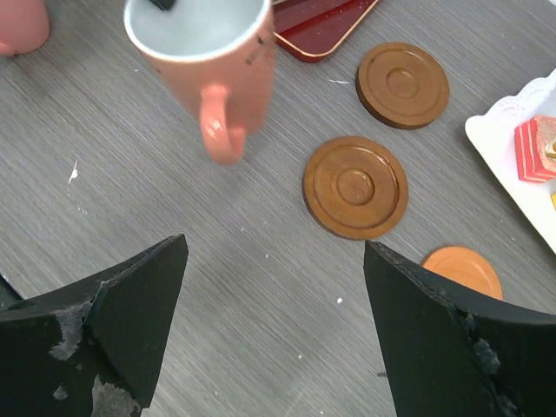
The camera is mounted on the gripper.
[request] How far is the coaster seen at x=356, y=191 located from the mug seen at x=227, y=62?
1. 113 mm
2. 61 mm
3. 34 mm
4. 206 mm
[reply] 4. 206 mm
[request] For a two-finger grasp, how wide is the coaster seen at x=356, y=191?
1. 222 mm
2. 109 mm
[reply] 2. 109 mm
